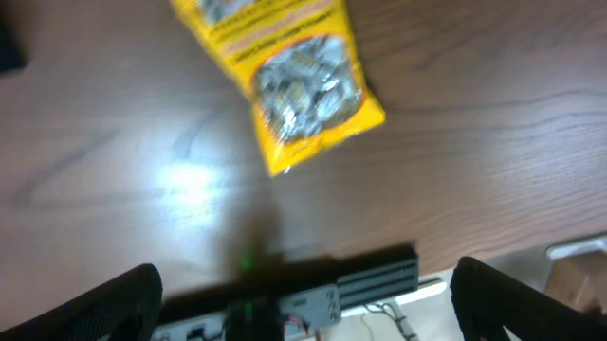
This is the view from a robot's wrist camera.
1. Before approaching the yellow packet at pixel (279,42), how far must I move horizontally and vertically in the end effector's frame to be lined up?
1.6 cm to the left and 6.3 cm up
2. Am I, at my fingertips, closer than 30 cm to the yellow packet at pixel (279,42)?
yes
